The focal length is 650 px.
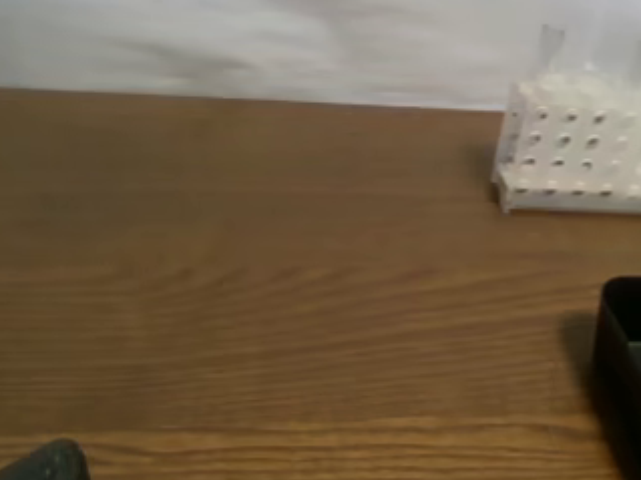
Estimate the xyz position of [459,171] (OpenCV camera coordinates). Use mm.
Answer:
(114, -55, 521)

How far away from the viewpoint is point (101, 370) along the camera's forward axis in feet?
1.105

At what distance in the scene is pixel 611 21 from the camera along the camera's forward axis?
58.0cm

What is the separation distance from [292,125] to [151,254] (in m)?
0.207

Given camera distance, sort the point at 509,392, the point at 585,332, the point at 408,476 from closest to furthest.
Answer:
1. the point at 408,476
2. the point at 509,392
3. the point at 585,332

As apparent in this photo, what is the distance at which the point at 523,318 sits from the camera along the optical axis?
37.6 centimetres

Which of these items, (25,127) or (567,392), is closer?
(567,392)

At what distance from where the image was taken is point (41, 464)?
0.306ft

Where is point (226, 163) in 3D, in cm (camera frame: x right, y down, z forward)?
(-7.0, -5.9, 51.5)

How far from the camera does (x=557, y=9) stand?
0.574m

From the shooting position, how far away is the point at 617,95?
0.438m

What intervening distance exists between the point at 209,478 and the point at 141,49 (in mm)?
427

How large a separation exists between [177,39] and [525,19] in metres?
0.313

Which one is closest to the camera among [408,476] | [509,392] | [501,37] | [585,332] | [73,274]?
[408,476]

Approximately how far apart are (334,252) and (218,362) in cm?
11.7

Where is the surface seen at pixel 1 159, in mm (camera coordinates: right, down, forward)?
(-229, -58, 504)

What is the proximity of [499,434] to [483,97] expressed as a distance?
40.2 centimetres

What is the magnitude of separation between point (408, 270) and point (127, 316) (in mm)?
168

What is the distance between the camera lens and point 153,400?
0.321 meters

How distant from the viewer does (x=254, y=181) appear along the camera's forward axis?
0.494 m

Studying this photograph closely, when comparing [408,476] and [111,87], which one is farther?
[111,87]

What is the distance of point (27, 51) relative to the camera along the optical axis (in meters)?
0.598

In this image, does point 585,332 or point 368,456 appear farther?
point 585,332
